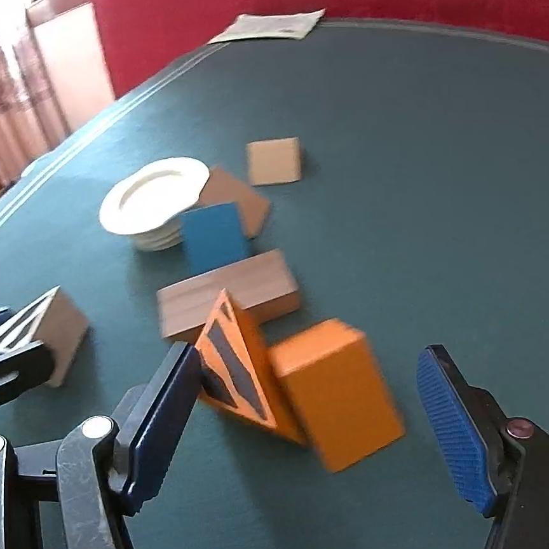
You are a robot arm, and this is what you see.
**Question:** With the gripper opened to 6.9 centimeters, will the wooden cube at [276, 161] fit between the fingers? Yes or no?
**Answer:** yes

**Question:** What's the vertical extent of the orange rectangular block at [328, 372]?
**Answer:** 3.0 centimeters

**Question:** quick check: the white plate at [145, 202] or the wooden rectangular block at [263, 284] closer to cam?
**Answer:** the wooden rectangular block

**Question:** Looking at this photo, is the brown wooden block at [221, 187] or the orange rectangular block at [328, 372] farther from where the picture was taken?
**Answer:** the brown wooden block

